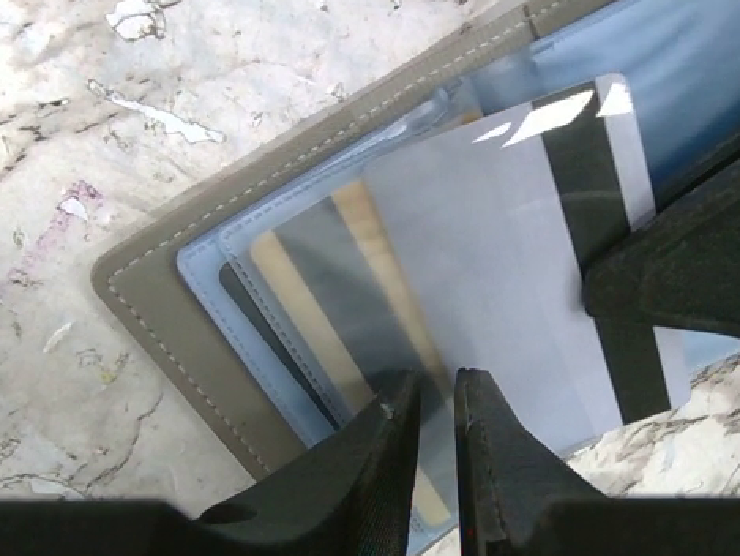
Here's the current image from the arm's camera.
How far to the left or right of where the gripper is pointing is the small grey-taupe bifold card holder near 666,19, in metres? 0.050 m right.
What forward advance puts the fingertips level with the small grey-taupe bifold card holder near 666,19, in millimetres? About 57 mm.
